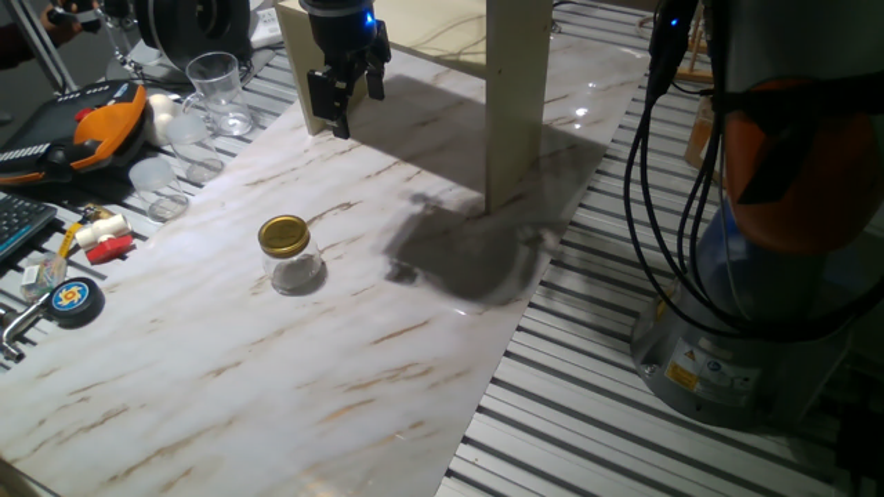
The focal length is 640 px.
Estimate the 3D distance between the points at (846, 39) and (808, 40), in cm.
2.3
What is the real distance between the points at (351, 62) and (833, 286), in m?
0.59
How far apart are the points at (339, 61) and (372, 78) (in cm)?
10.7
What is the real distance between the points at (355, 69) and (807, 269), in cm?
52.2
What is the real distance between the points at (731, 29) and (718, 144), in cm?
9.1
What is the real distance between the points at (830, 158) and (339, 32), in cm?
50.1
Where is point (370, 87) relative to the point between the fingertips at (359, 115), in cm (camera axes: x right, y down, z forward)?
1.3, -4.0, 1.5
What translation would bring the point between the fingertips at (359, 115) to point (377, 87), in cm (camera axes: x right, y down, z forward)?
2.3, -3.9, 0.9
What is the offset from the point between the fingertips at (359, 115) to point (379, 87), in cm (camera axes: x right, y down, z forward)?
2.5, -3.9, 0.8
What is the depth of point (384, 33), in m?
0.81
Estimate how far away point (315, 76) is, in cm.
72.9
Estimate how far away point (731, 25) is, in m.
0.49
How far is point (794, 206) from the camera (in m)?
0.49
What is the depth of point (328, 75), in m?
0.72
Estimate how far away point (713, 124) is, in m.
0.54
